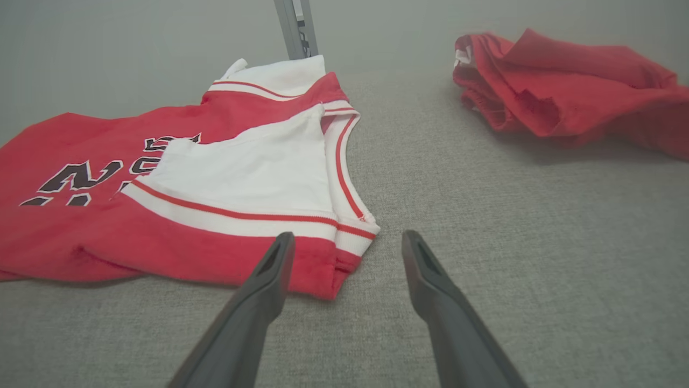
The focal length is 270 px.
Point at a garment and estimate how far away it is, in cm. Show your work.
Location: (566, 90)
Edge pixels: (564, 144), (582, 45)
Size in pixels = sqrt((582 - 564)^2 + (144 - 45)^2) = 101 px
Real size ≈ 6.2 cm
Depth = focal length * real size / size in pixels = 270 * 6.2 / 101 = 16.6 cm
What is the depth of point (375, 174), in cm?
18.6
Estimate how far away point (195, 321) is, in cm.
13.3
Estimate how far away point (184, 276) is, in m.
0.144
